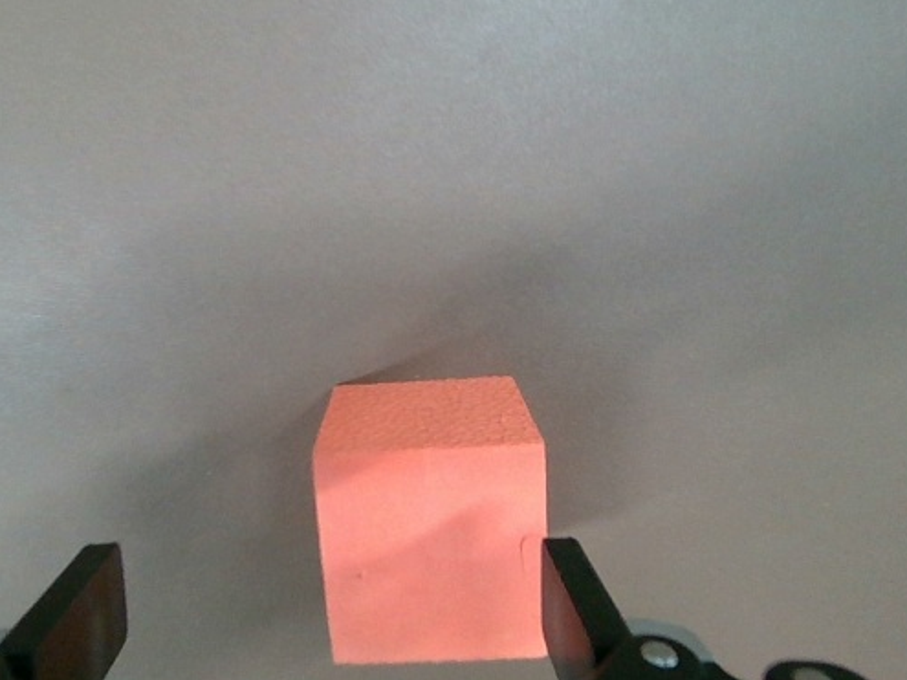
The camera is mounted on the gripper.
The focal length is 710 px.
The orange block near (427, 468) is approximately 5.7cm in width.
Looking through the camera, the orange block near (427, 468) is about 17.6cm away.
